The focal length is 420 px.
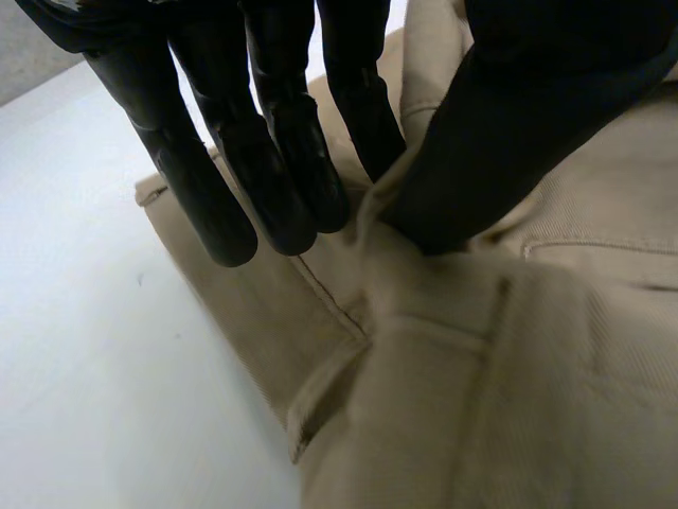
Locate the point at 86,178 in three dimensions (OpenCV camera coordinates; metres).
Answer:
(-0.270, -0.084, 0.439)

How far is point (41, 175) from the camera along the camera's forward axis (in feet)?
1.476

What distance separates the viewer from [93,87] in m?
0.530

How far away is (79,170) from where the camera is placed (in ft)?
1.468

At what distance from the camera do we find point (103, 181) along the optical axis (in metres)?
0.433

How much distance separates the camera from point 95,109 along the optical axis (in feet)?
1.656

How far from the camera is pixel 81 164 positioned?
452mm

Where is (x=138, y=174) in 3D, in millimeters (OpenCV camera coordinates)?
(-211, -88, 433)

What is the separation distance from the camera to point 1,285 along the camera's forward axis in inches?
14.39

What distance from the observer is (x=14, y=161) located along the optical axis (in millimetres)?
469

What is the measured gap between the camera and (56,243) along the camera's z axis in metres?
0.389

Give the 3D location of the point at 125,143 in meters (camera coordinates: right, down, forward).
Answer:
(-0.240, -0.128, 0.462)
